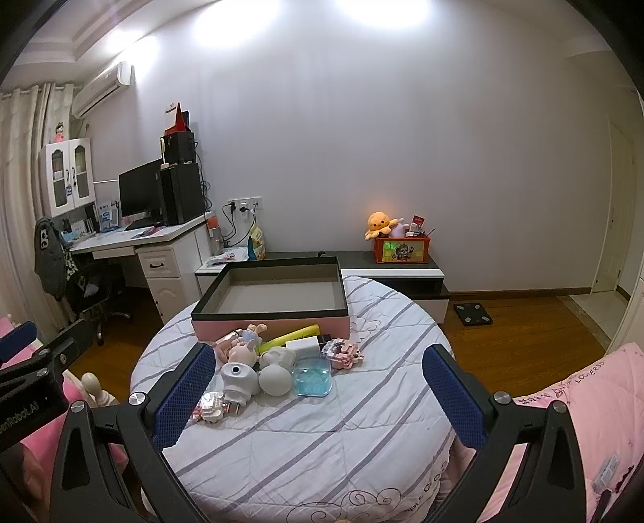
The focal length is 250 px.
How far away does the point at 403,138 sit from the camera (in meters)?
1.298

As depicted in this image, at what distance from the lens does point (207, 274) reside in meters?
1.385

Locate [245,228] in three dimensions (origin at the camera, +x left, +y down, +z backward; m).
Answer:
(0.487, -0.324, -1.626)

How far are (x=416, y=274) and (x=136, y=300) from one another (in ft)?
7.744

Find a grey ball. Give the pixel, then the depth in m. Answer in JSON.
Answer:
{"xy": [275, 380], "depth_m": 0.301}

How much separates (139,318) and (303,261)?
5.954ft

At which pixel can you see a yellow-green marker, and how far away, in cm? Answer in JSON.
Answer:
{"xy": [290, 338], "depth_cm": 37.3}

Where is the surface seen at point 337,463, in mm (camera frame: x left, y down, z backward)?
(-21, 203, -212)

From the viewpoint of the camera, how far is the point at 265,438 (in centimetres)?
24.3

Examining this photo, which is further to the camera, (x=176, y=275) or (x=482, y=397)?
(x=176, y=275)

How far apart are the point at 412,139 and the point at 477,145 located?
485 mm

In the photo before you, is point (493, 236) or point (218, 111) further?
point (493, 236)

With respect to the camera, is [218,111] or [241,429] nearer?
[241,429]

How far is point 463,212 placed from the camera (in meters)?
1.441

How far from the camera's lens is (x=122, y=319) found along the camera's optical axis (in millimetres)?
1624

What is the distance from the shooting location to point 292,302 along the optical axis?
51.7 centimetres

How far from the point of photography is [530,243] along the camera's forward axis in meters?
1.443

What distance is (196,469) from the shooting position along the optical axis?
193 millimetres

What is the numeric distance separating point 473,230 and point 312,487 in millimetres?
1786

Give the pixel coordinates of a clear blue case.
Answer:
(313,377)
